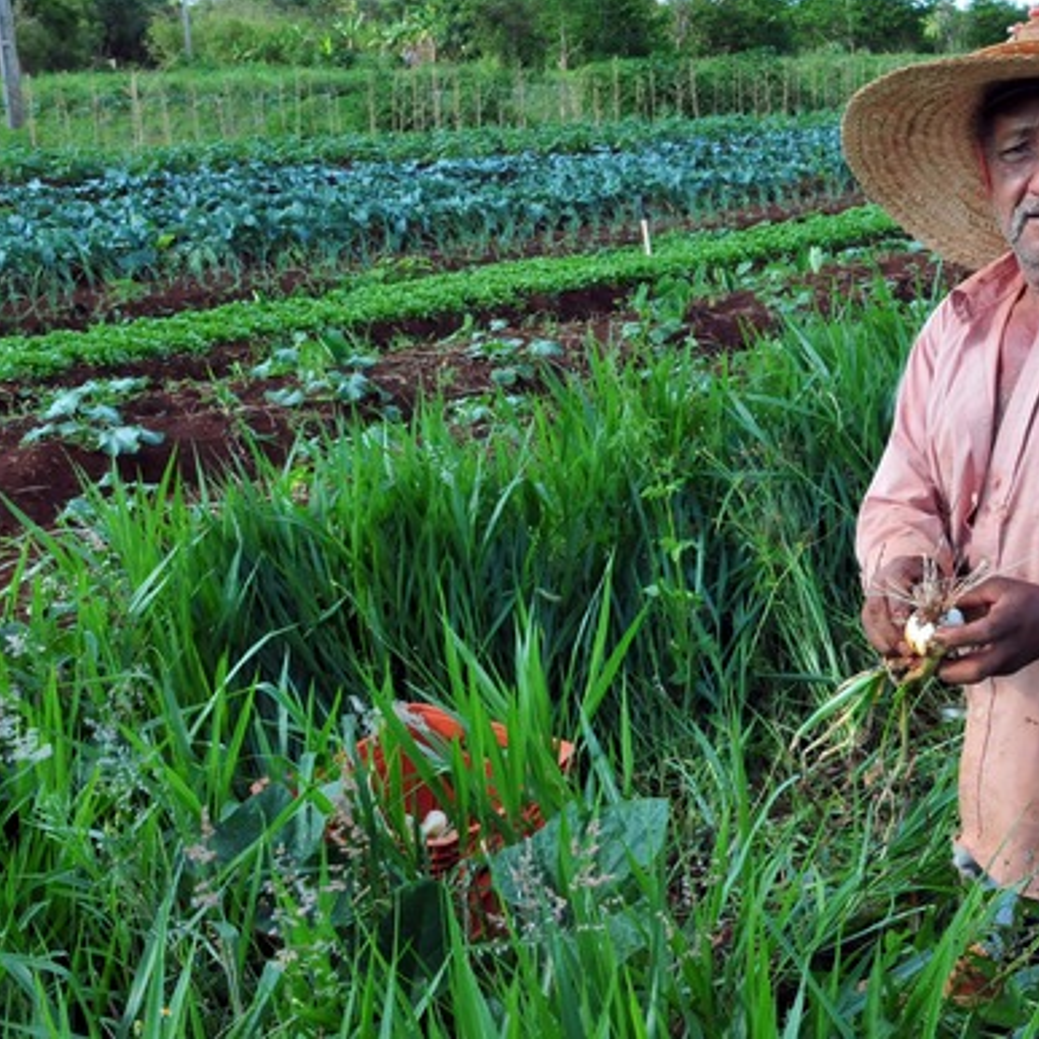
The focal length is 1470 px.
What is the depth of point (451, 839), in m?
1.97
